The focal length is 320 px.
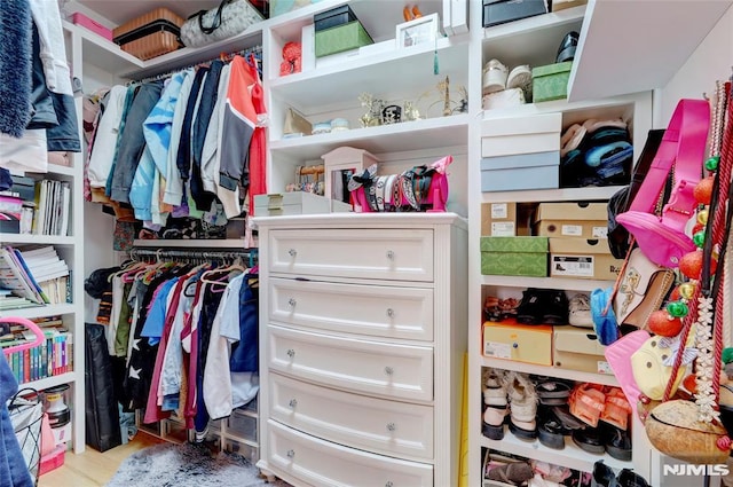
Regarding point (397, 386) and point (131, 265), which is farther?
point (131, 265)

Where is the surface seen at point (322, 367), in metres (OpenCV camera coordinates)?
(-0.17, 0.49, 1.25)

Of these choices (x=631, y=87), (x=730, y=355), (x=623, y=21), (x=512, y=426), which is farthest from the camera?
(x=512, y=426)

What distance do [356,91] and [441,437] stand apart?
5.18ft

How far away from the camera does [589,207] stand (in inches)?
42.6

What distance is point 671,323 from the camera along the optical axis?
1.91 ft

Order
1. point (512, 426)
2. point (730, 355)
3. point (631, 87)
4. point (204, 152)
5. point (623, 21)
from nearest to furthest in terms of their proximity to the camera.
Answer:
point (730, 355), point (623, 21), point (631, 87), point (512, 426), point (204, 152)

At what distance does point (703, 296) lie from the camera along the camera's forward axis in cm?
52

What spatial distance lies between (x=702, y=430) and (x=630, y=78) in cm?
96

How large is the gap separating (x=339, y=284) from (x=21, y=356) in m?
1.54

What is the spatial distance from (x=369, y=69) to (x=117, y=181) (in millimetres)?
1407

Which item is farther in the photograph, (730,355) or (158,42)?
(158,42)

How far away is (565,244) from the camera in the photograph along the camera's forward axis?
110 cm

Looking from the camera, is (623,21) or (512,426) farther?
(512,426)

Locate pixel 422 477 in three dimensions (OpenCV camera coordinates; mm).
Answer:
(192, 807, 1094)

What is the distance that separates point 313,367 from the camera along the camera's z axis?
127 cm

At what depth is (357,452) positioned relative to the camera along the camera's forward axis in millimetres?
1172

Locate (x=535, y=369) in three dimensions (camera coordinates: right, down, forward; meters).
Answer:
(0.61, 0.45, 1.14)

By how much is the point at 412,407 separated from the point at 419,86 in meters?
1.46

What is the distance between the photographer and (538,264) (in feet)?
3.67

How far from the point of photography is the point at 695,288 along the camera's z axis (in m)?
0.54

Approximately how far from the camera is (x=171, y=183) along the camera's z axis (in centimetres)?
160

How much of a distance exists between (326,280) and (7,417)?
94cm
